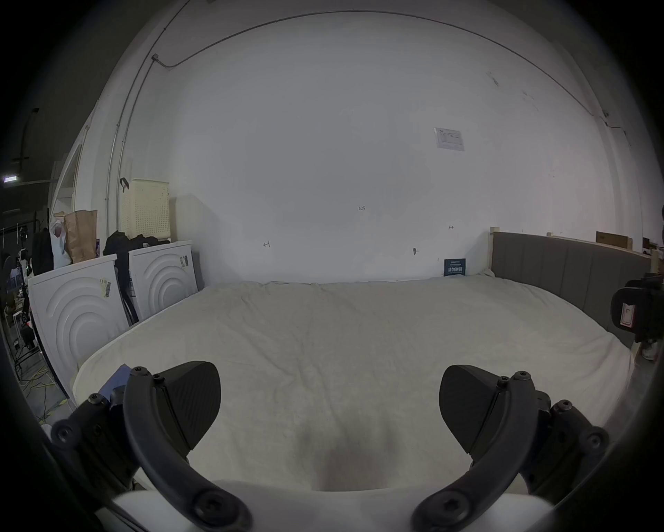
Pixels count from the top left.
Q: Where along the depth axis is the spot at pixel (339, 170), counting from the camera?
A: approx. 1.157 metres
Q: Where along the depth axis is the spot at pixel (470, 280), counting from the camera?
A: approx. 1.007 metres
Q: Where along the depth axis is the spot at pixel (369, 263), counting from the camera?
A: approx. 1.252 metres
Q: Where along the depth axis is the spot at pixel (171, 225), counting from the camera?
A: approx. 1.343 metres
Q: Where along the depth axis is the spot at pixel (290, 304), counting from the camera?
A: approx. 0.871 metres
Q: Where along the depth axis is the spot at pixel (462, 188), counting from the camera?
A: approx. 1.095 metres
